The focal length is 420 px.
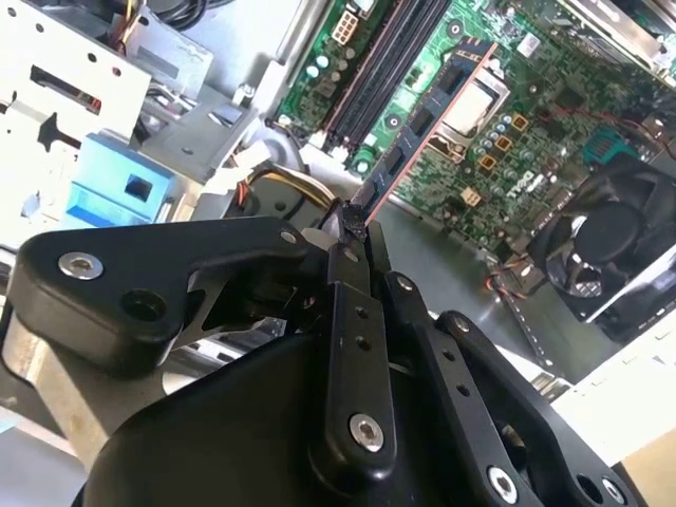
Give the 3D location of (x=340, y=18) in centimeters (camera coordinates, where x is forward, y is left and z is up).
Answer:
(28.0, -0.3, 15.8)

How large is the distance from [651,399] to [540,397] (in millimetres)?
550

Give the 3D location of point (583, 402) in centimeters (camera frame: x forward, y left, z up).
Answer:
(25.7, -15.3, -9.3)

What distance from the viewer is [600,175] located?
0.292 meters

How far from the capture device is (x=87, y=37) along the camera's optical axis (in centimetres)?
16.6

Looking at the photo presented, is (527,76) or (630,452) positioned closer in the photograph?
(527,76)

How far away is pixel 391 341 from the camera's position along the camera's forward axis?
105 mm

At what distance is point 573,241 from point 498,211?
3.36 inches

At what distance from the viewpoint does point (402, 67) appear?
29.9 cm

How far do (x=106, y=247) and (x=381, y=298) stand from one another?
0.070 meters

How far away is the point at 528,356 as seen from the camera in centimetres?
26.7

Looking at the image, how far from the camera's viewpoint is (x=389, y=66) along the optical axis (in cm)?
29.8

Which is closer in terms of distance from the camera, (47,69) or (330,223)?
(330,223)

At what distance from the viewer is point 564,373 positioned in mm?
264

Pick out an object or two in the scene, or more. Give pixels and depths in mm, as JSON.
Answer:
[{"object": "ram", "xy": [423, 120], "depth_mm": 154}]

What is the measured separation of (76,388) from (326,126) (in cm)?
27.9

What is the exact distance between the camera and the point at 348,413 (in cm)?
6.5

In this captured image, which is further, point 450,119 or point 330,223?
point 450,119
